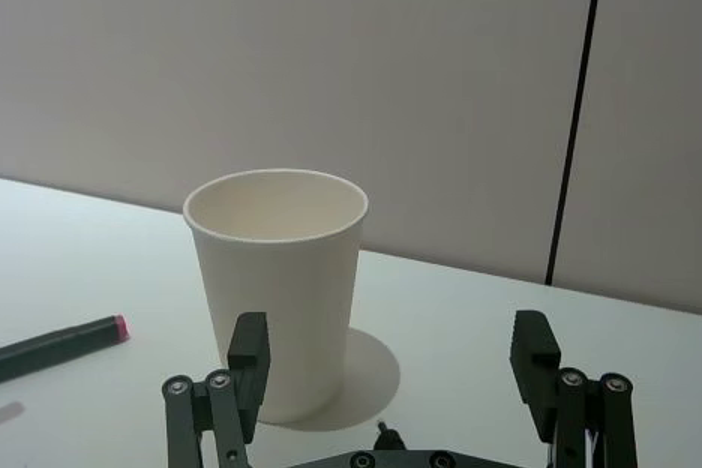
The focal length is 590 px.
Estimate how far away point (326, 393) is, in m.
0.314
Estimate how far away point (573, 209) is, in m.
0.415
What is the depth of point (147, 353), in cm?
35.8
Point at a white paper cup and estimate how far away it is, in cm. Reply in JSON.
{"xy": [302, 267], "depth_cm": 26.2}
